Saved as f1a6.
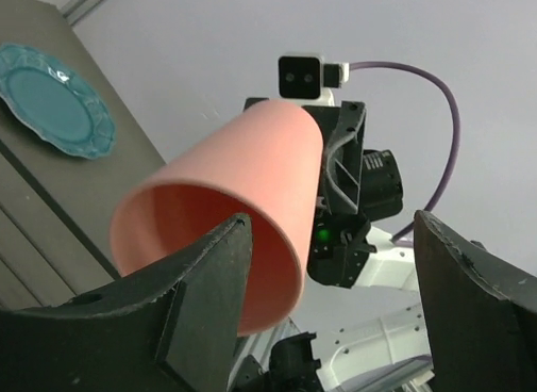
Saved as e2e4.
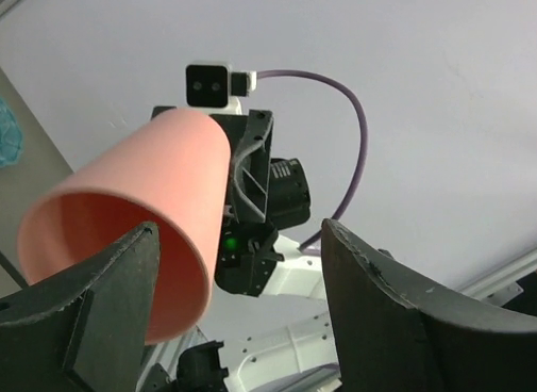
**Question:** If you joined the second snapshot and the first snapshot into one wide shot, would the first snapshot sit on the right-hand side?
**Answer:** no

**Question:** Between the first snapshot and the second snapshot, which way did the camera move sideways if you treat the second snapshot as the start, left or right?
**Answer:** left

